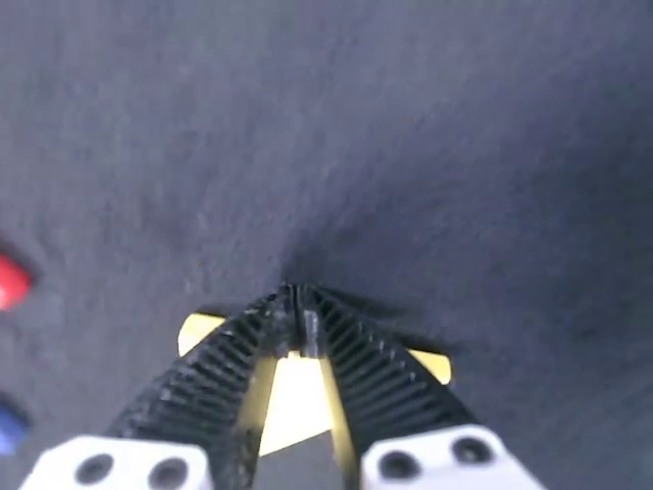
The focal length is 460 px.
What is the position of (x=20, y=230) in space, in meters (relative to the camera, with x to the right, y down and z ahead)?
(-0.073, -0.002, 0.113)

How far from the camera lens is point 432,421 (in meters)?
0.084

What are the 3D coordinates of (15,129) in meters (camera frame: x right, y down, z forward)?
(-0.065, -0.023, 0.099)

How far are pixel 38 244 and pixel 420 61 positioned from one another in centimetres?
9.9

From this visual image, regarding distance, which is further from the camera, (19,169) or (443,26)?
(19,169)

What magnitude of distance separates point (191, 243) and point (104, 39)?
46 mm

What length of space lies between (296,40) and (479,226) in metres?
0.054

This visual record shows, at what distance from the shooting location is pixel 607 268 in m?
0.105

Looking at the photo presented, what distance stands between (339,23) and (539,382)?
0.104 meters

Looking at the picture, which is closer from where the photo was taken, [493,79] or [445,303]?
[493,79]

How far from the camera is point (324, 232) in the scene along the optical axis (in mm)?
107

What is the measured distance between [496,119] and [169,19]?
64 millimetres

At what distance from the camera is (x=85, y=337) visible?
131 mm

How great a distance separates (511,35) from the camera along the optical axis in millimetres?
82

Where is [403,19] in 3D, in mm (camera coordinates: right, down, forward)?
(15, -38, 82)

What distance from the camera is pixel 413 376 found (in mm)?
93

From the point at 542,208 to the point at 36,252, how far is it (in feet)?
0.394

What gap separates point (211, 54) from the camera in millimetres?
88

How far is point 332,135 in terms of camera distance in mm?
94

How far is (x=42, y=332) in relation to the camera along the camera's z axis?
132 mm

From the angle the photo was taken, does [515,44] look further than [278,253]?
No
